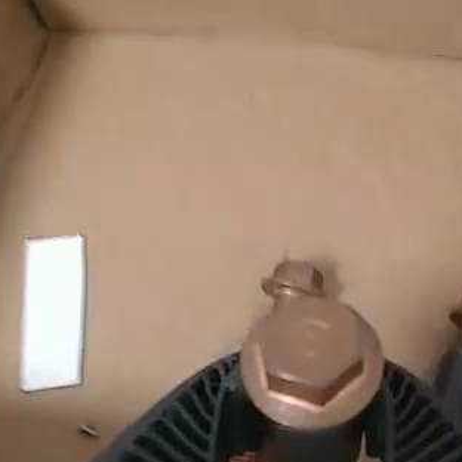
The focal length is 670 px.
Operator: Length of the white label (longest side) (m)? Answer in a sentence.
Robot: The physical length of the white label comes to roughly 0.051 m.
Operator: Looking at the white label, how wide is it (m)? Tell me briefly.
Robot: The white label has a width of 0.021 m.
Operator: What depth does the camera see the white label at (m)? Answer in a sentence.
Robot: The photo places the white label at a depth of 0.221 m.
